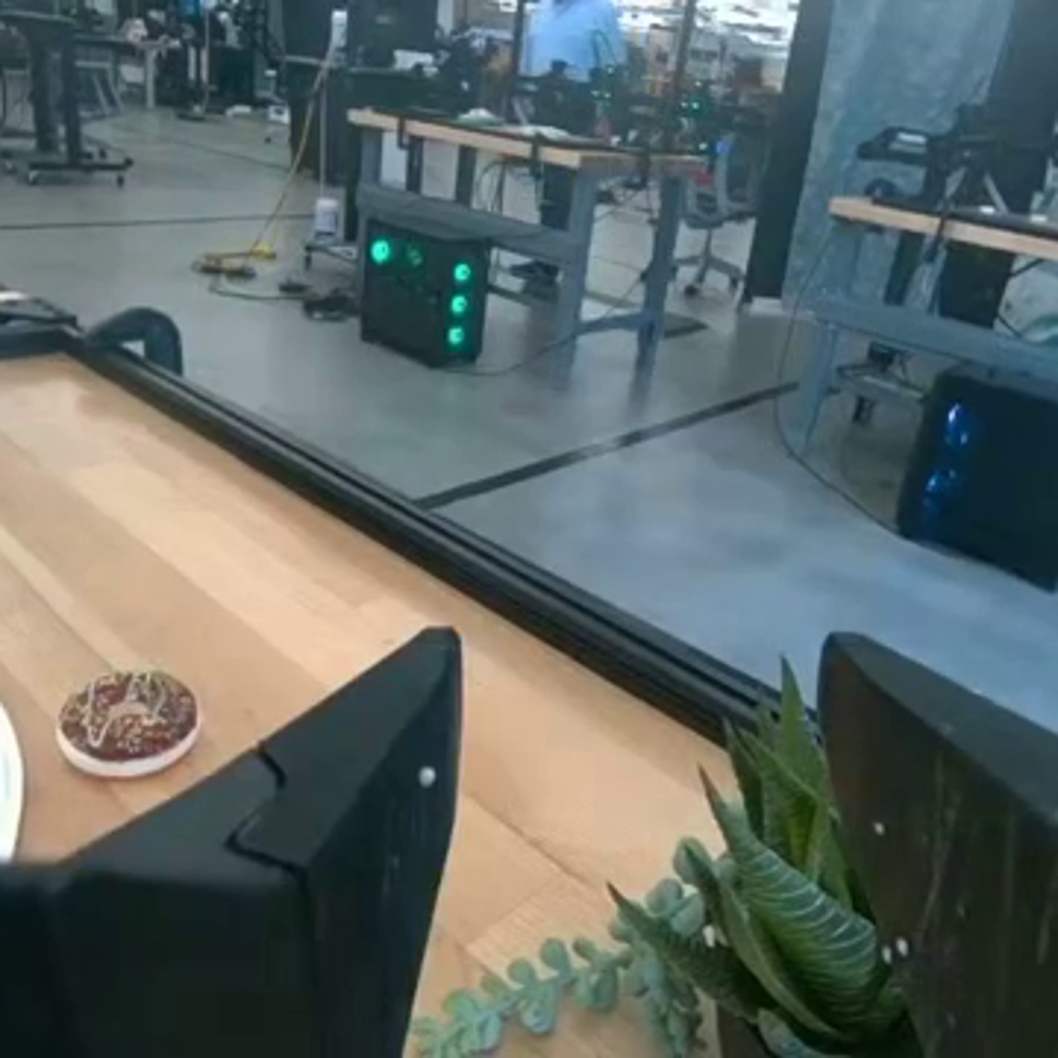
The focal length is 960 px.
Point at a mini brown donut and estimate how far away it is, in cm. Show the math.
Location: (130, 715)
Edge pixels: (60, 724), (198, 724)
Size in pixels = 198 - 60 = 138 px
Real size ≈ 4.8 cm
Distance = focal length * real size / size in pixels = 960 * 4.8 / 138 = 33.4 cm
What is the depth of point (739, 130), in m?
4.527
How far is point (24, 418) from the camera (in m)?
0.612
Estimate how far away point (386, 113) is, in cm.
359.0
